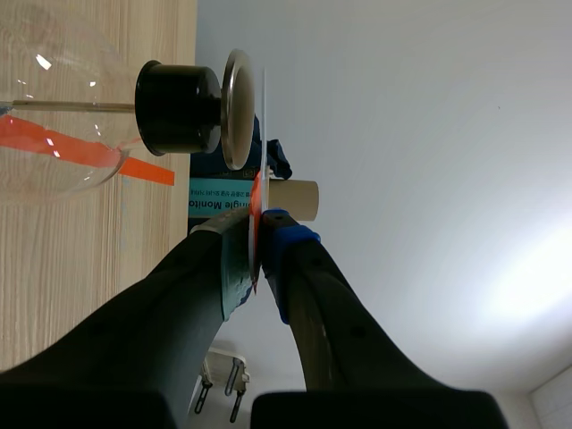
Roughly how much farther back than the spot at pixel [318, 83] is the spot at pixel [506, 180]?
15.1 cm.
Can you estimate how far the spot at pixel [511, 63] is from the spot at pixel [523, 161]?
32.7 cm.
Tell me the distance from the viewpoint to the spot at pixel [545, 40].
89.8 cm.
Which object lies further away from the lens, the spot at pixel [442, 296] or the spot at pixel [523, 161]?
The spot at pixel [442, 296].
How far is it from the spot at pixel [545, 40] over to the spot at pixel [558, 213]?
61.6 cm.
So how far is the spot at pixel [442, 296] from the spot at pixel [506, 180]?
64.2 cm.
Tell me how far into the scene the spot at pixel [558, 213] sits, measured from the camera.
121.4 cm.
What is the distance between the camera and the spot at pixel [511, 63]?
93.5 cm.
